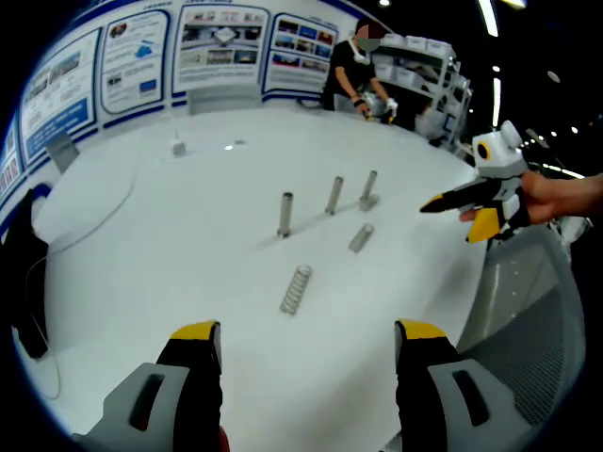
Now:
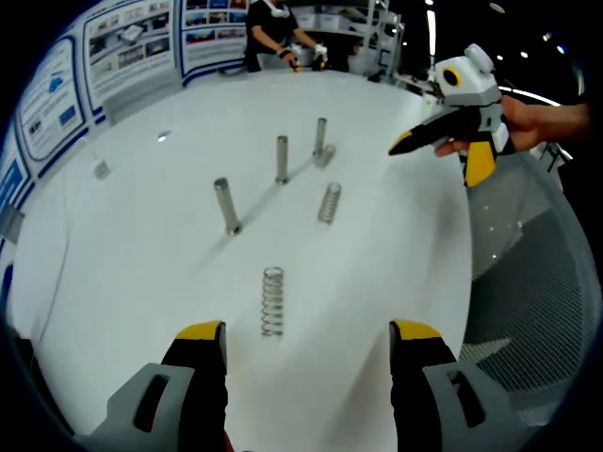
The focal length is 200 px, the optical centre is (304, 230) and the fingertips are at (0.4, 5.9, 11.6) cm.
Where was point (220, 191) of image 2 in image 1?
[286, 201]
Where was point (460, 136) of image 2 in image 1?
[484, 204]
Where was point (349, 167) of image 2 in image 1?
[386, 216]
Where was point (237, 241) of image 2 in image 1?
[283, 244]
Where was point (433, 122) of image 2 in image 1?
[463, 190]
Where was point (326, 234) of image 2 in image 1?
[351, 259]
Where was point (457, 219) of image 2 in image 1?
[465, 282]
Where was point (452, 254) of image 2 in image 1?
[450, 308]
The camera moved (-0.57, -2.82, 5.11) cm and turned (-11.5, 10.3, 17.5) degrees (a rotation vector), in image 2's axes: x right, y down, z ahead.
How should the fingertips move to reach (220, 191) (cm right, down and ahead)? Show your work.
Same point in image 1: (286, 201)
Lens distortion: too large to triangulate
Depth ≈ 13.9 cm
Right of the camera ≈ -6.3 cm
Down from the camera ≈ -2.9 cm
From the fingertips = (right, down, depth) - fingertips = (-6.3, -2.9, 13.9) - (0.4, 5.9, 11.6) = (-6.7, -8.8, 2.3) cm
Between the fingers? no
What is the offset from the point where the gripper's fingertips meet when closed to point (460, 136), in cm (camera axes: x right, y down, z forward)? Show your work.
Same point in image 1: (484, 204)
Lens distortion: too large to triangulate
Depth ≈ 17.3 cm
Right of the camera ≈ 19.5 cm
Down from the camera ≈ -11.8 cm
From the fingertips = (right, down, depth) - fingertips = (19.5, -11.8, 17.3) - (0.4, 5.9, 11.6) = (19.1, -17.7, 5.7) cm
Between the fingers? no
